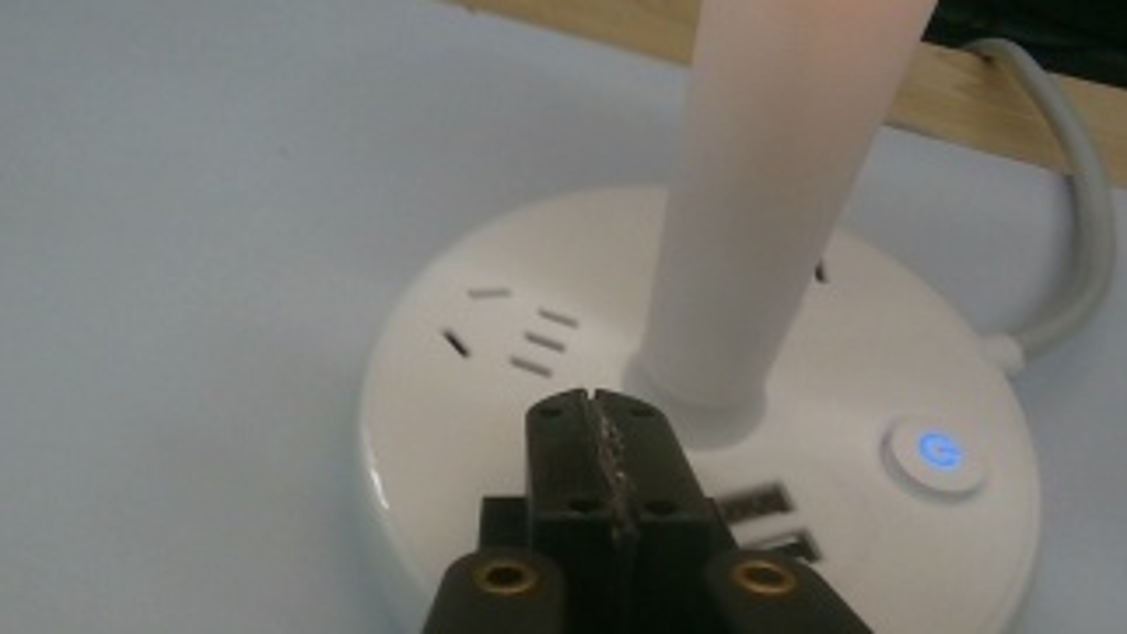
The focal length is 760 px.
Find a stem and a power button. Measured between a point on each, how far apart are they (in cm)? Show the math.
Stem: at (771, 208), depth: about 8.9 cm
Power button: at (939, 453), depth: about 12.2 cm
Gap across the image: about 4.9 cm
Depth gap = 12.2 - 8.9 = 3.3 cm
Total distance = sqrt(gap across the image^2 + depth gap^2) = sqrt(4.9^2 + 3.3^2) = 5.9 cm
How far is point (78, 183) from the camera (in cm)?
20.4
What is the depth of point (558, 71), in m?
0.24
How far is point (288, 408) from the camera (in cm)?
16.3
